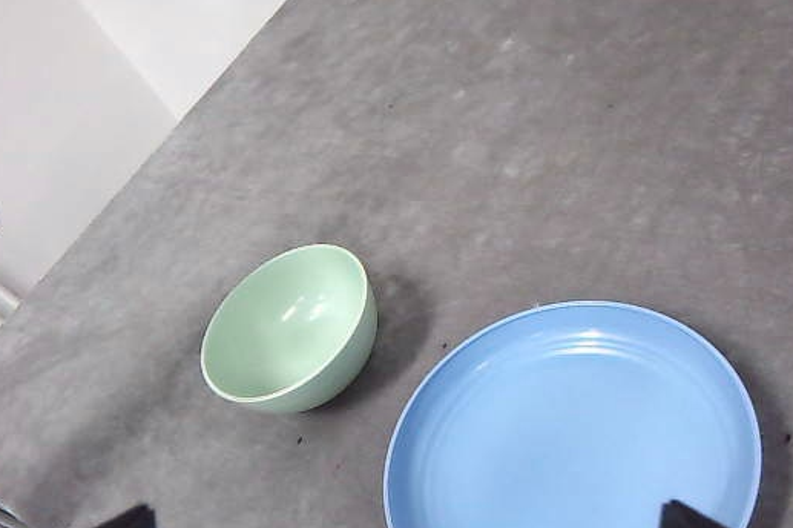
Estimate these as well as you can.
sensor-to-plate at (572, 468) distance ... 381 mm.
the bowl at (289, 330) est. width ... 132 mm.
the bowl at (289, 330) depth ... 551 mm.
